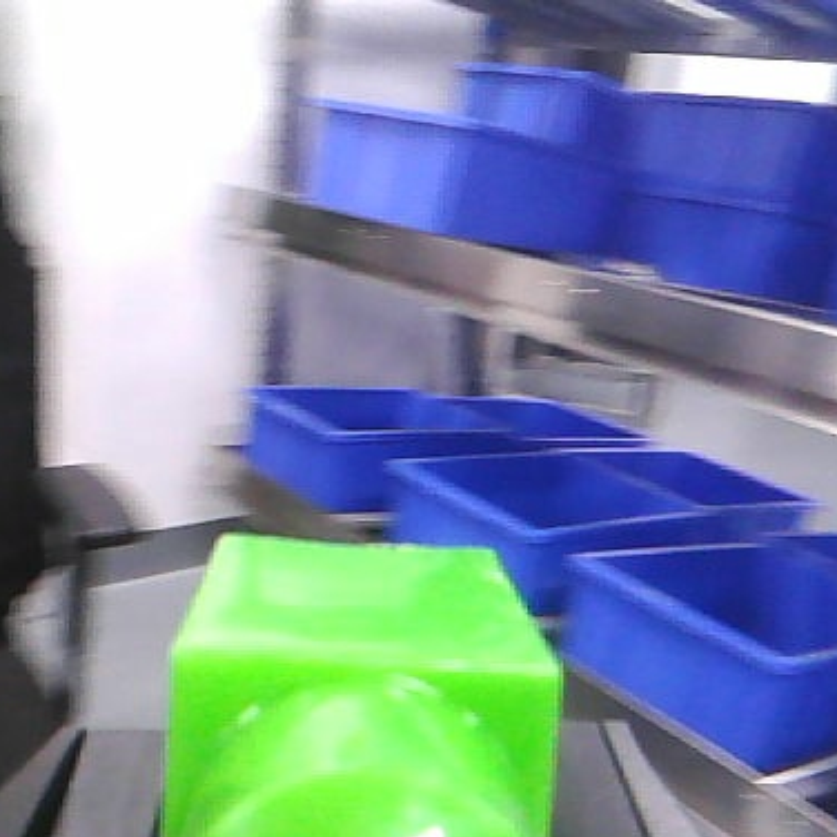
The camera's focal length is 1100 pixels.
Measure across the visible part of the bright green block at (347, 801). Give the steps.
Real size ≈ 3.3 cm
Edges: (163, 801), (553, 801)
Size in the image = 553 - 163 = 390 px
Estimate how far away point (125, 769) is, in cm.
10.5
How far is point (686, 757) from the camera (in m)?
1.409
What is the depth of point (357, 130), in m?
1.824
